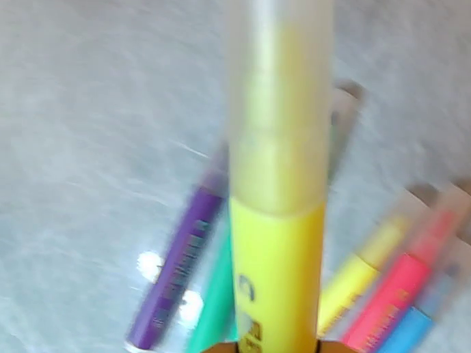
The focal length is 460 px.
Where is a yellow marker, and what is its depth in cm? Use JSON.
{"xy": [279, 1], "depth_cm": 6.0}
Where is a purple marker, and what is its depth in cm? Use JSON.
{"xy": [163, 298], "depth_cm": 21.6}
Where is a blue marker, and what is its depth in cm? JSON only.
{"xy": [461, 259], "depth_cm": 18.3}
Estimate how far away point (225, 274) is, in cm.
20.8
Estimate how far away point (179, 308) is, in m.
0.220
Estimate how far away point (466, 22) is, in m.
0.209
